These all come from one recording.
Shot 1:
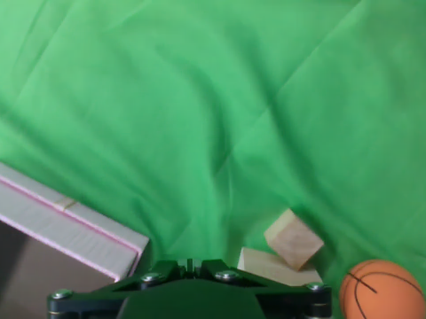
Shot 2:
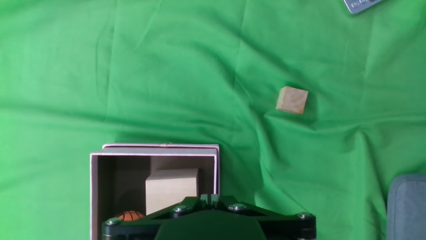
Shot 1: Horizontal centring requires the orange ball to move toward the left.
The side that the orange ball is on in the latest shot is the left.
